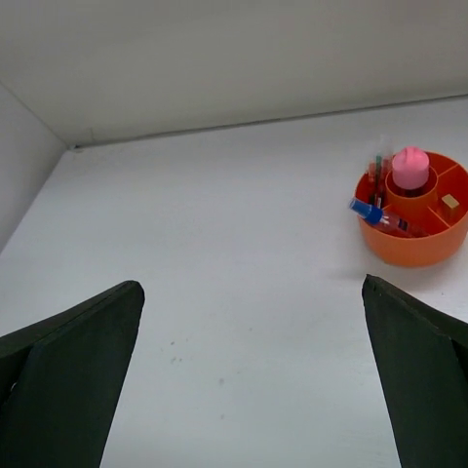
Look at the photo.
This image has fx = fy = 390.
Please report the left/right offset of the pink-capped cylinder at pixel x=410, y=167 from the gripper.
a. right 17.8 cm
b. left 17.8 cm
a
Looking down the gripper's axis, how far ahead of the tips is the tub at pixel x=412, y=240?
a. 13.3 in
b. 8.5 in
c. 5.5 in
b
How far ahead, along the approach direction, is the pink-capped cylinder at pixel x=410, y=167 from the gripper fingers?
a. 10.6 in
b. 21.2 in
a
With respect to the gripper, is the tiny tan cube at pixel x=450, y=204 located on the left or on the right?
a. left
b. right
b
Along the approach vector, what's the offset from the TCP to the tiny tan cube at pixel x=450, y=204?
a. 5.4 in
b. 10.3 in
b
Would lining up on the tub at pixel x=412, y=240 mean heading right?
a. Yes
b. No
a
